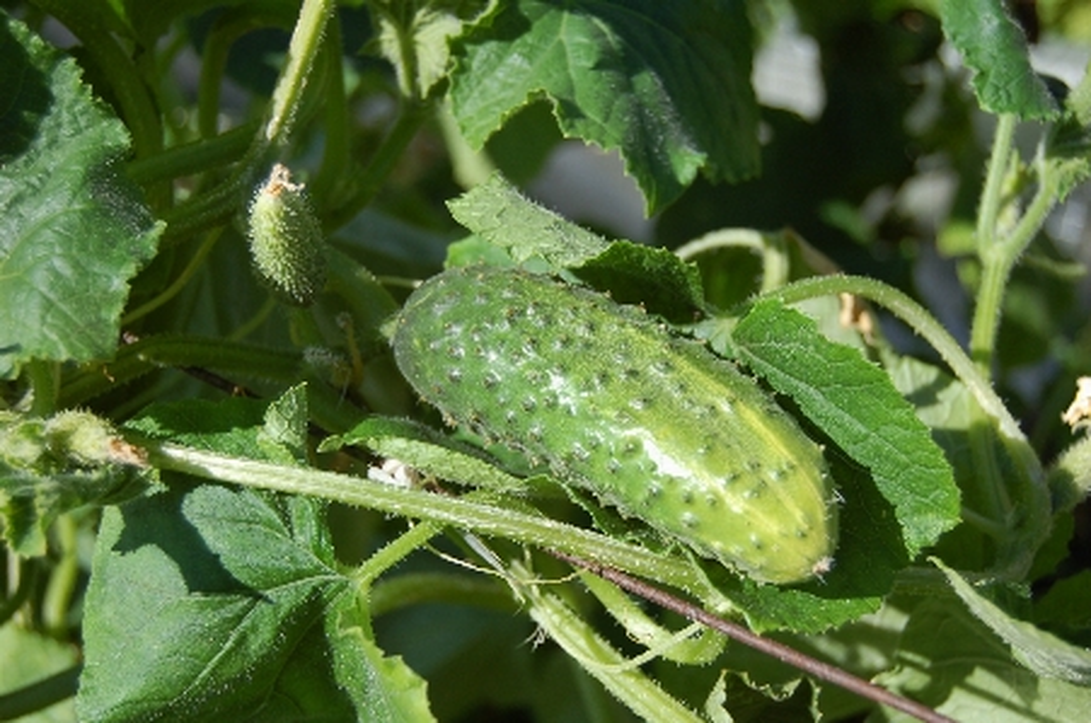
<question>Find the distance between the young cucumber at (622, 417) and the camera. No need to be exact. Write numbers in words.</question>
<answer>thirty-nine centimetres</answer>
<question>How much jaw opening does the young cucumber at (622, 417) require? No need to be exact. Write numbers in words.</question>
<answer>three centimetres</answer>
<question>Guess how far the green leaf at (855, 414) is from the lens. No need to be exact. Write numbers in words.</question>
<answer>forty centimetres</answer>
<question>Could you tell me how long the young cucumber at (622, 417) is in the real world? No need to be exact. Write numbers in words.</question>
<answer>ten centimetres</answer>
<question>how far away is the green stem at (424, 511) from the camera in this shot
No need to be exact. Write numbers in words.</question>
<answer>forty centimetres</answer>
